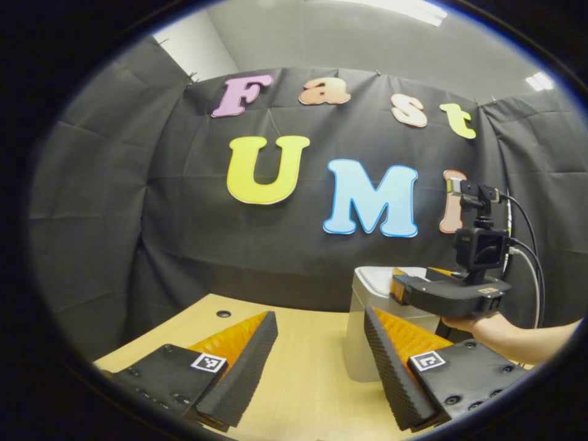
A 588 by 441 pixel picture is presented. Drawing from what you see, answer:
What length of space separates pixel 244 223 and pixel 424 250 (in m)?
0.810

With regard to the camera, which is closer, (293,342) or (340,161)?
(293,342)

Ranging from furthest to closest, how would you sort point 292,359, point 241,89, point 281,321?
point 241,89 > point 281,321 > point 292,359

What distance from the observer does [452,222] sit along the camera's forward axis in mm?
684

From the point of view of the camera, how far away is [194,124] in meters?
0.906

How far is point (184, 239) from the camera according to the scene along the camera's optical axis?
2.933 ft

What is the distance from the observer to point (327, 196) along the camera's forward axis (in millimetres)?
787

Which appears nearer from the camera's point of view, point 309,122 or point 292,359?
point 292,359

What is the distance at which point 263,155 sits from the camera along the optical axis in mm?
836

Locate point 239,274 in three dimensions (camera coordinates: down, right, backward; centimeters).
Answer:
(27.8, -26.0, -85.5)

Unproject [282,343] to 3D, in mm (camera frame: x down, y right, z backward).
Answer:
(460, -52, -532)

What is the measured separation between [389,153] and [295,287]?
799 mm

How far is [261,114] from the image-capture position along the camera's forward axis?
846mm

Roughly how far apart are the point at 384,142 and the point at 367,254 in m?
0.574

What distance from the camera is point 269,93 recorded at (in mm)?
846

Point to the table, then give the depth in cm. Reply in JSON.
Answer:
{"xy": [307, 367], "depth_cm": 39.8}

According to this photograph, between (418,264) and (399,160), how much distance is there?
53.9cm

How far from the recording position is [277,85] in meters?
0.841
